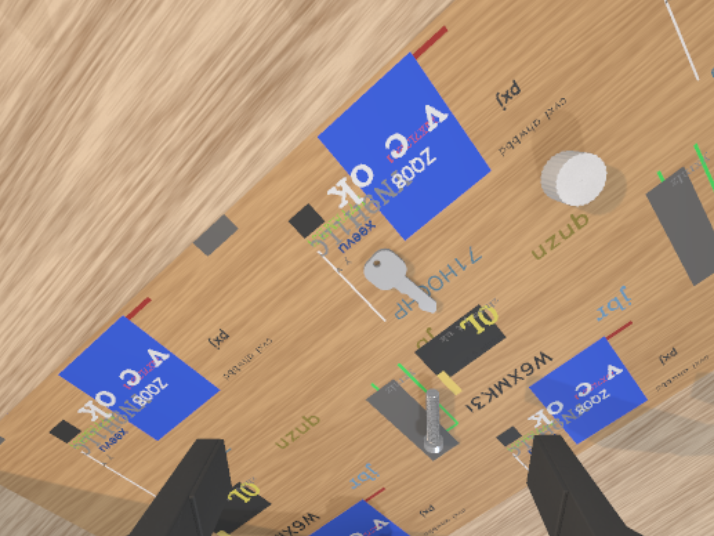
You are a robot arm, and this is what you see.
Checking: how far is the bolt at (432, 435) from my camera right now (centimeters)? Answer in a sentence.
By my estimate, the bolt at (432, 435) is 22.9 cm from the camera.
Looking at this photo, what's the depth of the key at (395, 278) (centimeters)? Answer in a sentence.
The distance from the camera to the key at (395, 278) comes out to 19.9 cm.
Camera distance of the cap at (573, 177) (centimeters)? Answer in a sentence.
The distance between the lens and the cap at (573, 177) is 17.0 cm.
